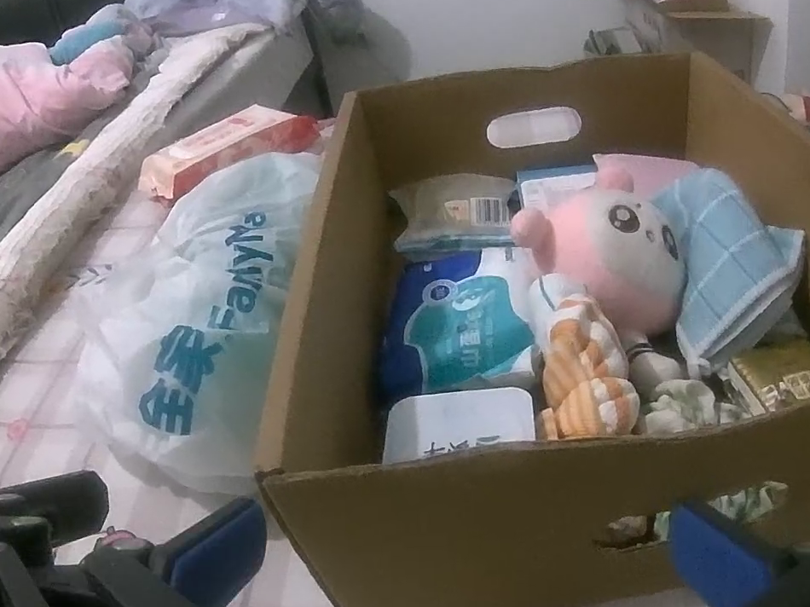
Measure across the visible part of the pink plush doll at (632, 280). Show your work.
Physical size ≈ 9.3 cm
Endpoints: (566, 201), (671, 327)
Size in pixels = √((671 - 566)² + (327 - 201)²) = 164 px
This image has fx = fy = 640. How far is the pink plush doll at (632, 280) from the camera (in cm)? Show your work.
Depth = focal length · physical size / size in pixels = 640 · 9.3 / 164 = 36.3 cm
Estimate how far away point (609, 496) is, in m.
0.20
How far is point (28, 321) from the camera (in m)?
0.50
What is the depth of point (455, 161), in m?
0.52
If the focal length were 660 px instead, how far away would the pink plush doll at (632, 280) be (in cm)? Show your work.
Depth = focal length · physical size / size in pixels = 660 · 9.3 / 164 = 37.4 cm
